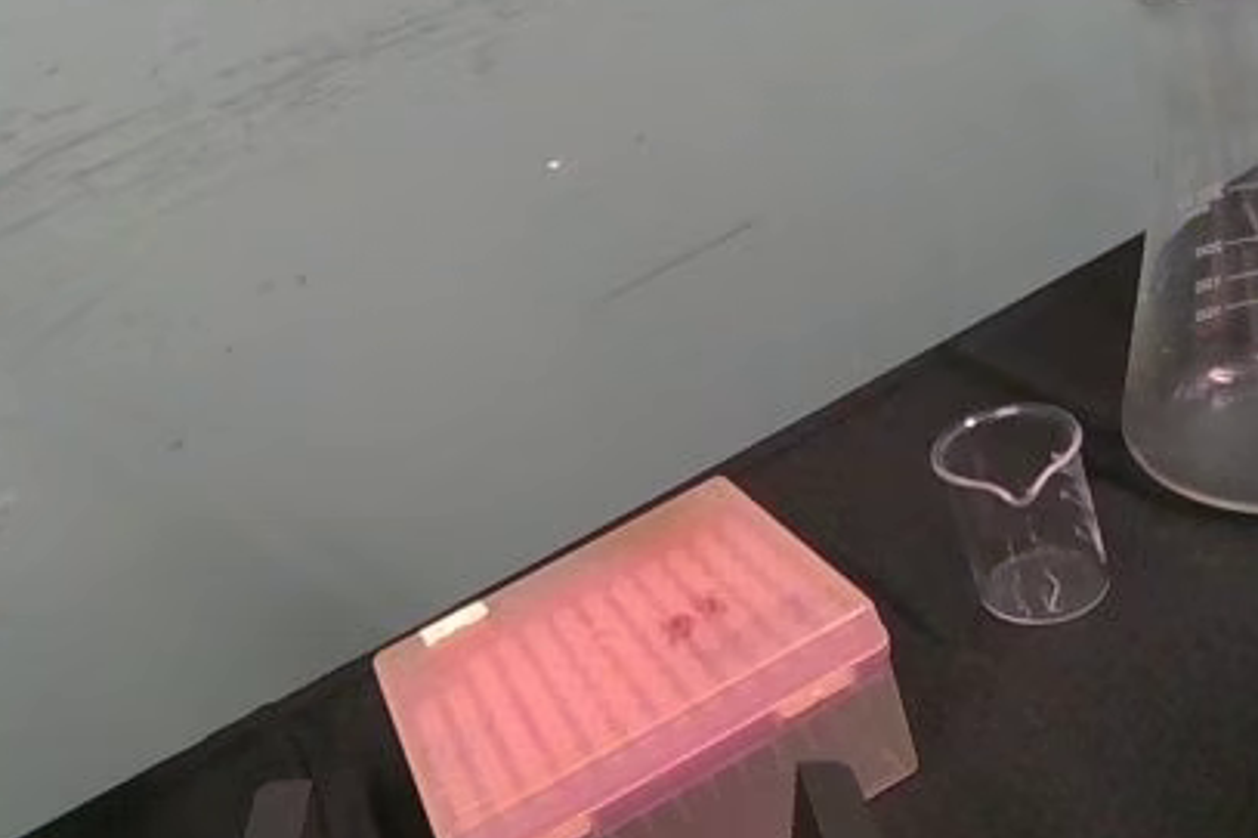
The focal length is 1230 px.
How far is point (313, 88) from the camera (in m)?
0.61
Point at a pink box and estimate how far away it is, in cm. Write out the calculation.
Location: (635, 706)
Endpoints: (434, 834), (873, 605)
Span in pixels = √((873 − 434)² + (834 − 605)²) = 495 px
Real span ≈ 11.3 cm
Distance = focal length × real span / span in pixels = 1230 × 11.3 / 495 = 28.1 cm
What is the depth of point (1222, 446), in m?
0.33
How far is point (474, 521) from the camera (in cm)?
70.3
